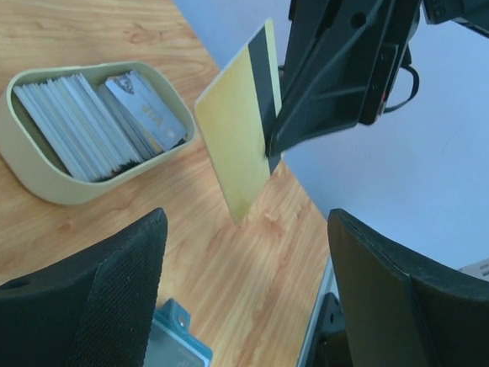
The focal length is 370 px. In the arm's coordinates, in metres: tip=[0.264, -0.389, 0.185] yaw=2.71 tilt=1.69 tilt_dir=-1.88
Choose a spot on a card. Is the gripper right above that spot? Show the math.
Card: pixel (237, 105)
Where the gripper would land: (51, 339)
Gap right in the picture ~ -0.031 m (as if seen from straight overhead; perspective puts the point's pixel right of the landing spot)
Gap up in the picture ~ 0.021 m
Picture right, in the arm's axes = (cos(yaw), sin(yaw)) = (cos(2.71), sin(2.71)) = (-0.908, 0.418)
Picture up, in the arm's axes = (-sin(yaw), cos(yaw)) = (-0.418, -0.908)
Move = gap right * picture right + gap up * picture up = -0.031 * (-0.908, 0.418) + 0.021 * (-0.418, -0.908) = (0.019, -0.032) m
Target = tip + move = (0.264, -0.389) + (0.019, -0.032) = (0.283, -0.421) m
Length of the move = sqrt(0.019**2 + (-0.032)**2) = 0.037 m
Lined up (within 0.02 m)? 0.037 >= 0.02, so no
